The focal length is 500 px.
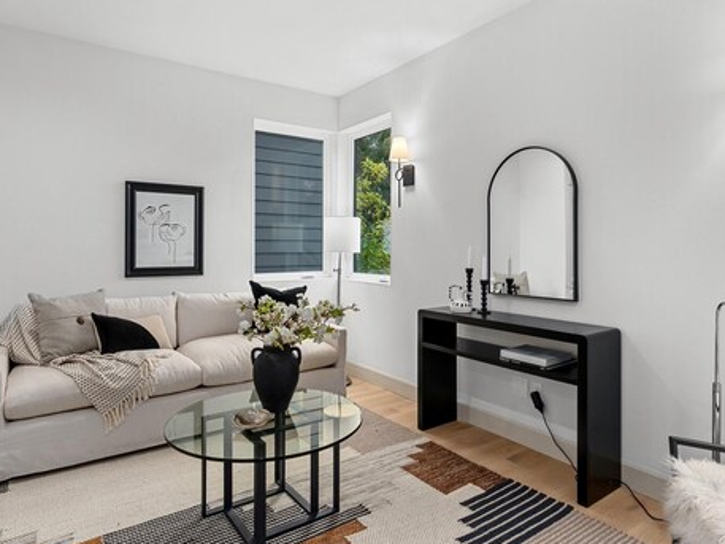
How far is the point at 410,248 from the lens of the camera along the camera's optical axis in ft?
12.9

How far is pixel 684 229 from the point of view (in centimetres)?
230

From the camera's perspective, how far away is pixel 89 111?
363 cm

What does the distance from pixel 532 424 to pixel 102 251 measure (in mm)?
3216

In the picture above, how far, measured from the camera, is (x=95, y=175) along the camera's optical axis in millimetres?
3670

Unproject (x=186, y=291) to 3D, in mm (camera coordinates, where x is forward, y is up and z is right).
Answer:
(4081, -154, -1433)

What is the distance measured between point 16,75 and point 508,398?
3902mm

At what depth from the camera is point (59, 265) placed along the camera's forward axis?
3.55m

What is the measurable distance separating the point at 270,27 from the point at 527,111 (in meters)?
1.76

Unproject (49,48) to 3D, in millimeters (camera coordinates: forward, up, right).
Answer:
(3470, 1555, -2170)

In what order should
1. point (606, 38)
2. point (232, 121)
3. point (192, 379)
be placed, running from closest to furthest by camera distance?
point (606, 38), point (192, 379), point (232, 121)

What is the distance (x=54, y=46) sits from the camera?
11.4 feet

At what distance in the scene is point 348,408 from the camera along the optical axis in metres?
2.40

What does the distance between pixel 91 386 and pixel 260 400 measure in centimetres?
114

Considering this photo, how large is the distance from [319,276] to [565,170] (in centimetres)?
265

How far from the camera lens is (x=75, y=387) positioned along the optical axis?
2.71 metres

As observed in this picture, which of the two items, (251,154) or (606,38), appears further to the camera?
(251,154)

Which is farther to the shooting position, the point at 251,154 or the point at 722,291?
the point at 251,154

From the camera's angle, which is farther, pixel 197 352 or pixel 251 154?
pixel 251 154

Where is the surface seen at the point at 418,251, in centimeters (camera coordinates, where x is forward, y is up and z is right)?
(385, 16, 43)

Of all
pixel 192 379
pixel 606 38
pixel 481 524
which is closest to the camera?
pixel 481 524

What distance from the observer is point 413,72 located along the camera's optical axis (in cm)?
384

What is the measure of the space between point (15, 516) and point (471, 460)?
7.38 ft
